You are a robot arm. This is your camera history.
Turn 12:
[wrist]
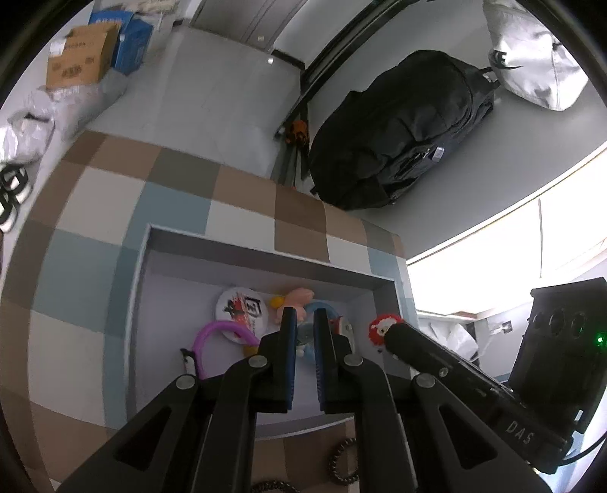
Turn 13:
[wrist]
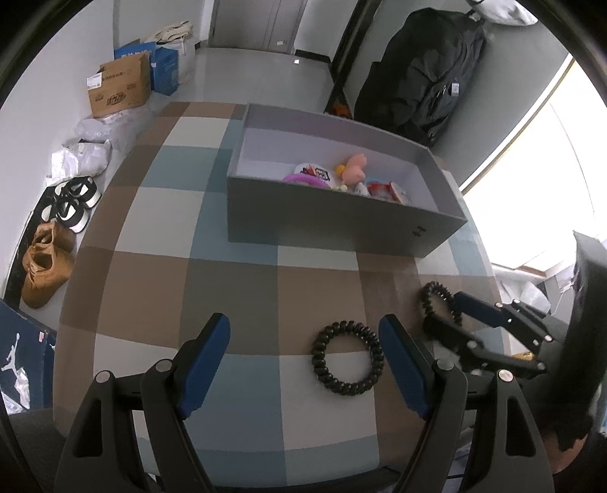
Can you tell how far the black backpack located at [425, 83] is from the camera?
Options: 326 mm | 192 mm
326 mm
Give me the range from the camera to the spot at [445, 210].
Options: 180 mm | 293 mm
180 mm
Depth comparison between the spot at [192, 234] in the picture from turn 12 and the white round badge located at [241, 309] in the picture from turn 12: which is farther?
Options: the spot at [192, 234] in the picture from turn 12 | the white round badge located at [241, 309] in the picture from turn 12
the white round badge located at [241, 309] in the picture from turn 12
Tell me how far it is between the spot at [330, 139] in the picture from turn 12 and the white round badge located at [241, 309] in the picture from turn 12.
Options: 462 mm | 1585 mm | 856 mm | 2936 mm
462 mm
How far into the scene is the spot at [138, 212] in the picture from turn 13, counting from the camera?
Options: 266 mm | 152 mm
152 mm
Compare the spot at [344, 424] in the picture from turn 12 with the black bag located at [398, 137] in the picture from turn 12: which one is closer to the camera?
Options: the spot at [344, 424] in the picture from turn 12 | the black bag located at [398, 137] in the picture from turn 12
the spot at [344, 424] in the picture from turn 12
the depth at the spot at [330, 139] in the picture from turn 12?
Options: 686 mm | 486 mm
486 mm
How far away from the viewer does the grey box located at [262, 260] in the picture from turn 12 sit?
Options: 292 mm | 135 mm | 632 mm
135 mm
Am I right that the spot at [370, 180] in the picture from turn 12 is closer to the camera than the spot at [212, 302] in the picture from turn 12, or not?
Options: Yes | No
No
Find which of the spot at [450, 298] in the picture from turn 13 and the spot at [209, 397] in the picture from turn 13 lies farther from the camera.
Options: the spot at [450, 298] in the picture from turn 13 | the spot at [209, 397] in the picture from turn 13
the spot at [450, 298] in the picture from turn 13
